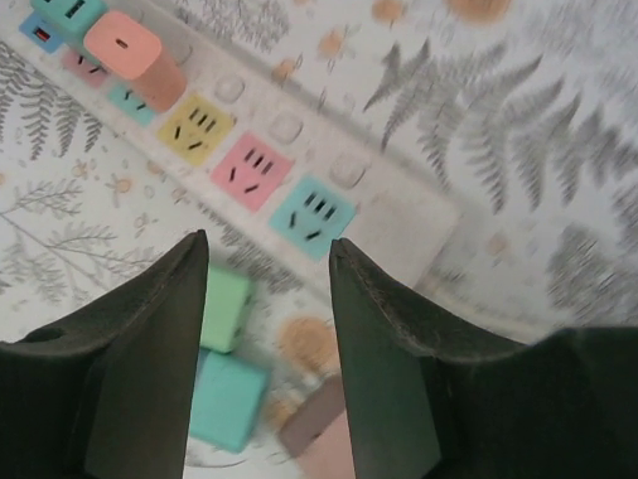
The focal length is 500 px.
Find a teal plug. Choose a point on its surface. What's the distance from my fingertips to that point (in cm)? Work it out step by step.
Where the fingertips would meet: at (267, 247), depth ≈ 14.9 cm
Teal plug: at (230, 386), depth ≈ 24.4 cm
Forward = object depth - fingertip depth = 24.4 - 14.9 = 9.5 cm
Right of the fingertips ≈ -2.0 cm
Down from the fingertips ≈ 8.1 cm
Total distance = √(forward² + right² + down²) = √(9.5² + (-2.0)² + 8.1²) = 12.6 cm
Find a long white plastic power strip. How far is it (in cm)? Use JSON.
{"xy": [404, 222], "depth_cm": 25.0}
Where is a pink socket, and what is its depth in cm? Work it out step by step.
Pixel: (252, 169)
Opposite edges: (232, 195), (271, 147)
Apparent size = √((271 - 232)² + (195 - 147)²) = 62 px
Real size ≈ 3.4 cm
Distance = focal length × real size / apparent size = 500 × 3.4 / 62 = 27.4 cm
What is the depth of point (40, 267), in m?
0.30
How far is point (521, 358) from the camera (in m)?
0.04
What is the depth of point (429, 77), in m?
0.30
